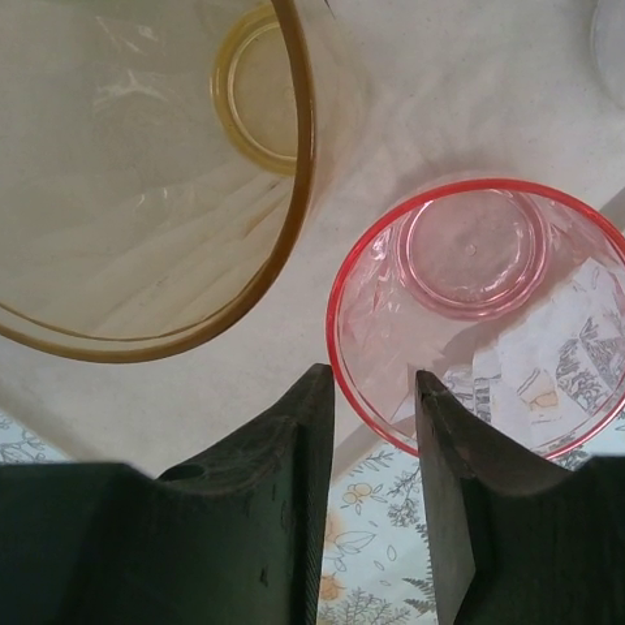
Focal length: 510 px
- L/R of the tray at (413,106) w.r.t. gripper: Right
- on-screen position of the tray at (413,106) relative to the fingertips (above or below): Above
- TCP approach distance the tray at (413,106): 0.105 m
